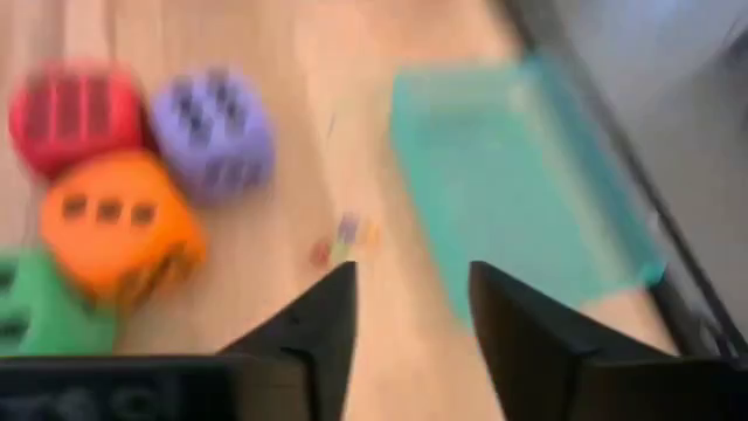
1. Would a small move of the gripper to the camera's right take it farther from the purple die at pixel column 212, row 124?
Yes.
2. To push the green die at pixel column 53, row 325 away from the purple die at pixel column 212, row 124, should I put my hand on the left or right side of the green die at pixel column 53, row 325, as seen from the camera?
Right.
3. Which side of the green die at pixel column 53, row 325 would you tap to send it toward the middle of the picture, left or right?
Left.
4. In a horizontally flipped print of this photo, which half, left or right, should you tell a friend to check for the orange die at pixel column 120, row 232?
Right.
